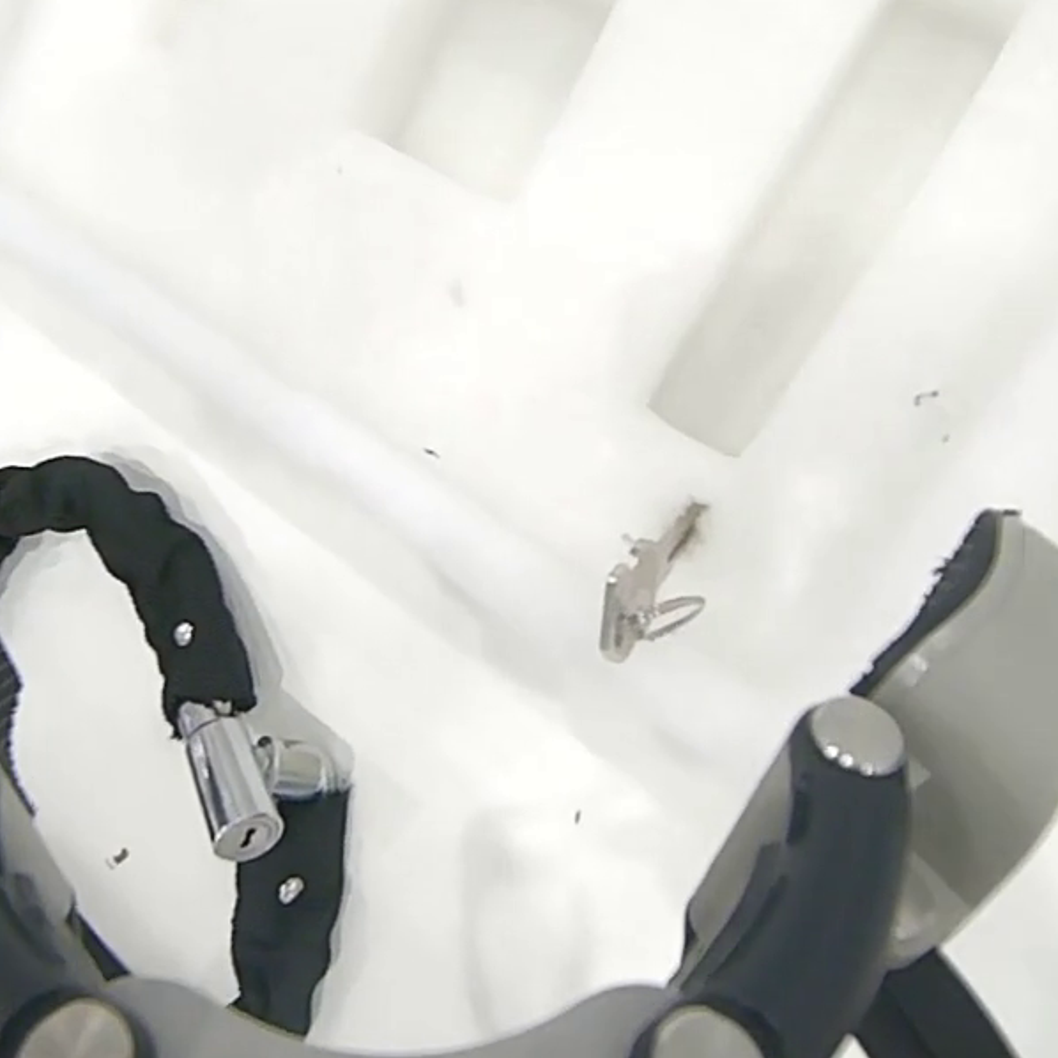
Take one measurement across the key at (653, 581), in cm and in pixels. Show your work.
True span ~ 2.1 cm
Edges: (630, 548), (685, 624)
Apparent span = sqrt((685 - 630)**2 + (624 - 548)**2) = 94 px
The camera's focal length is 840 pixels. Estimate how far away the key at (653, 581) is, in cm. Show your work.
Depth = focal length * true span / apparent span = 840 * 2.1 / 94 = 18.8 cm
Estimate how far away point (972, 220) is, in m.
0.152
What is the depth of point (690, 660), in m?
0.175
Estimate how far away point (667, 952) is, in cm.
21.8
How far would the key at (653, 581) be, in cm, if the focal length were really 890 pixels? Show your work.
Depth = focal length * true span / apparent span = 890 * 2.1 / 94 = 19.9 cm
